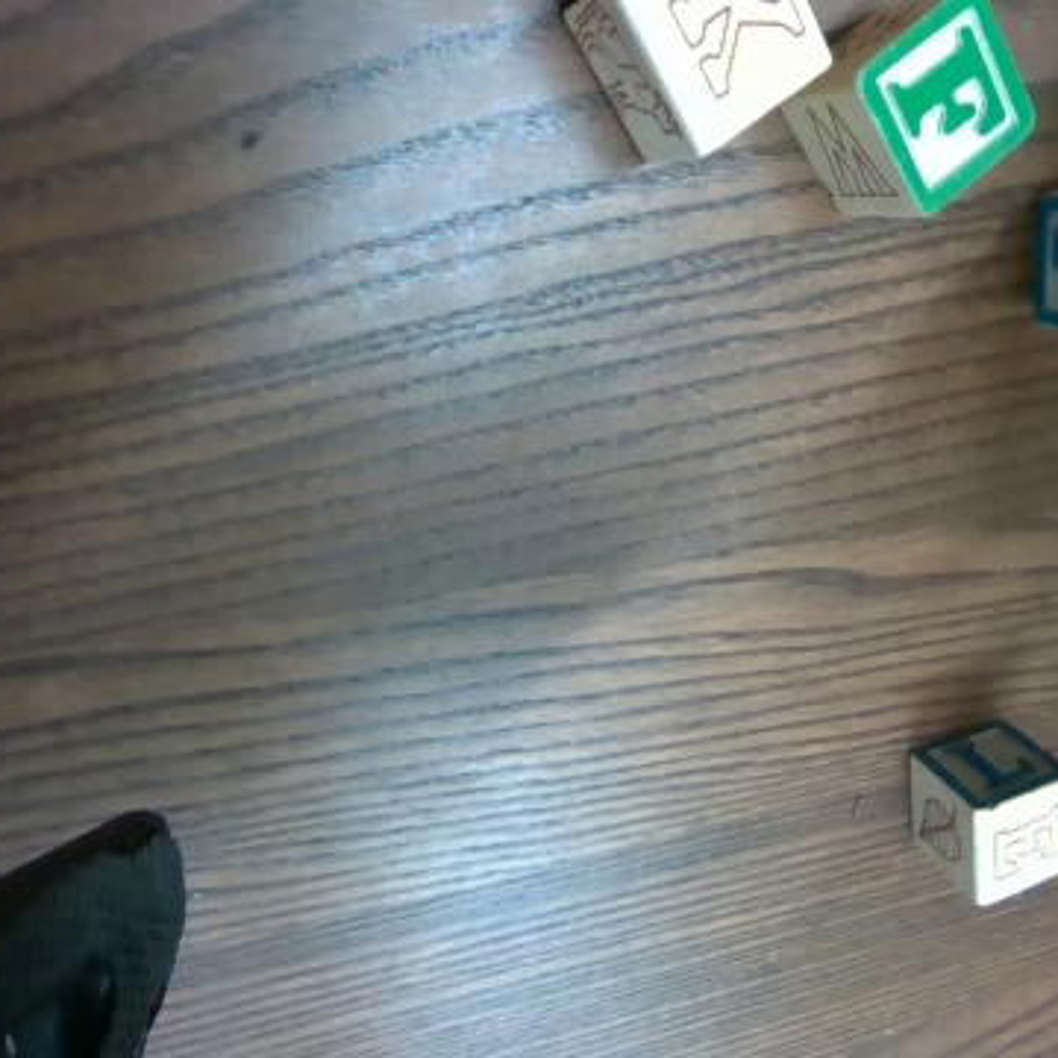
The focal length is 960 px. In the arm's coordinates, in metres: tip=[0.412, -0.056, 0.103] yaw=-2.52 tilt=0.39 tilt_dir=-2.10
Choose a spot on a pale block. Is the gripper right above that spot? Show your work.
Pale block: pixel (994, 792)
Spot straight below the gripper: (470, 543)
Gap right in the image ≈ 0.120 m
Gap up in the image ≈ -0.069 m
Image right, in the arm's axes = (cos(yaw), sin(yaw)) = (cos(-2.52), sin(-2.52)) = (-0.813, -0.582)
Image up, in the arm's axes = (-sin(yaw), cos(yaw)) = (0.582, -0.813)
Move = gap right × image right + gap up × image up = 0.120 × (-0.813, -0.582) + (-0.069) × (0.582, -0.813) = (-0.138, -0.014) m
New position = tip + move = (0.412, -0.056) + (-0.138, -0.014) = (0.274, -0.070) m
Length of the move = √((-0.138)² + (-0.014)²) = 0.139 m
Lined up (within 0.02 m)? 0.139 ≥ 0.02, so no
